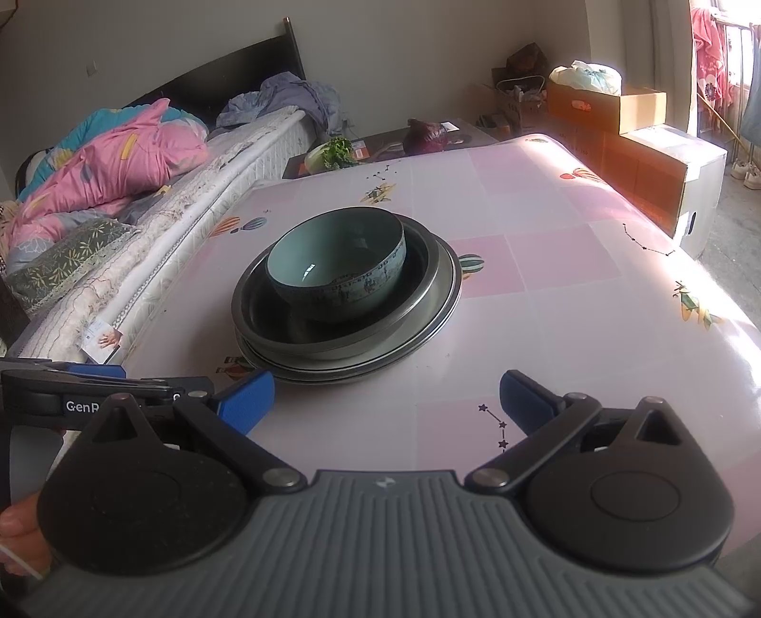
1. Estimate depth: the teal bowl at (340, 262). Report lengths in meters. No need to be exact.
0.31 meters.
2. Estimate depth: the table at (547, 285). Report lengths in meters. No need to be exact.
0.30 meters.
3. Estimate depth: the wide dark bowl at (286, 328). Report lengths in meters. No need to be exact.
0.28 meters.
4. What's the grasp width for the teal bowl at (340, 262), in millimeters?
104 millimeters.
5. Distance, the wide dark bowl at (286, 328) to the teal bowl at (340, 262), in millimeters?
78 millimeters.
